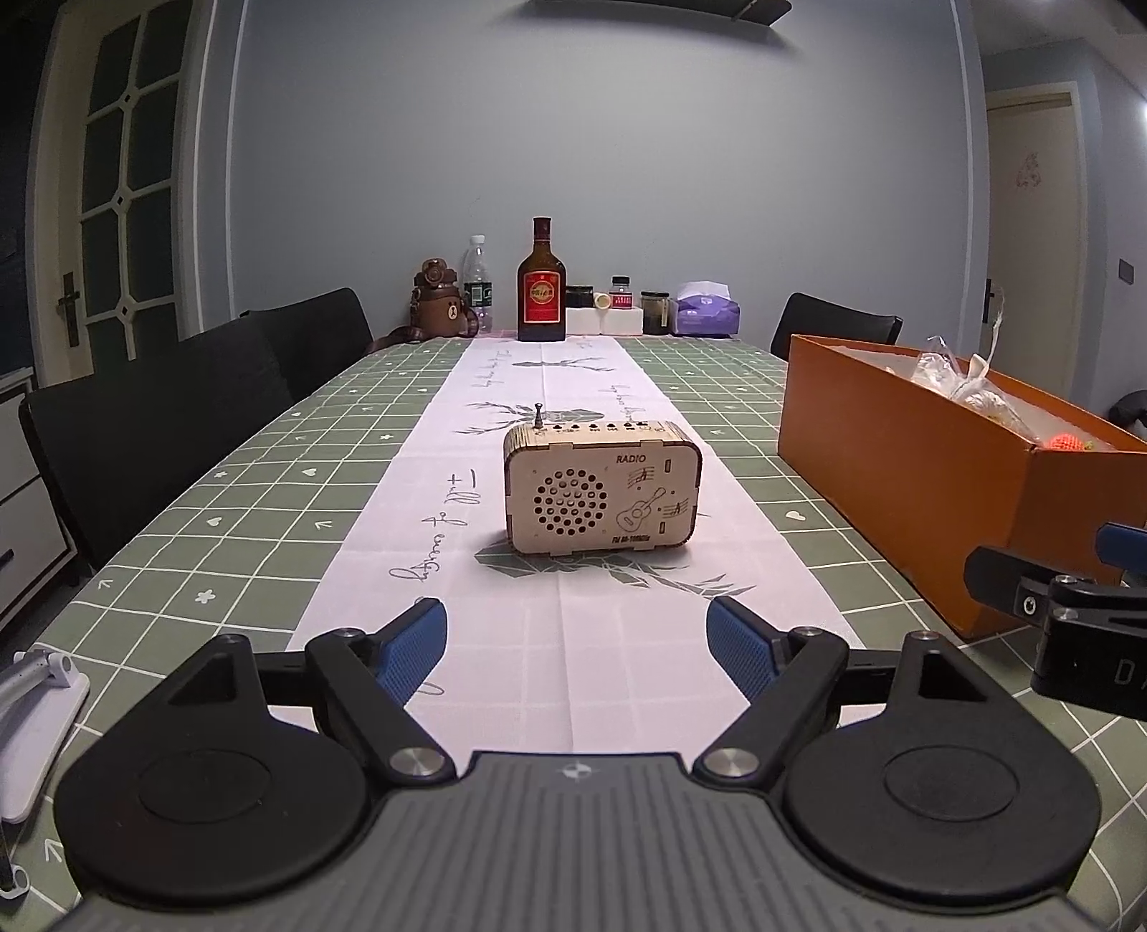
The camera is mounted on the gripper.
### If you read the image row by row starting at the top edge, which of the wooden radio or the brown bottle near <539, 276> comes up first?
the brown bottle

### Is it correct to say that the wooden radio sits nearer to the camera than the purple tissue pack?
yes

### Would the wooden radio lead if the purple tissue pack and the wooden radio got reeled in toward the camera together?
yes

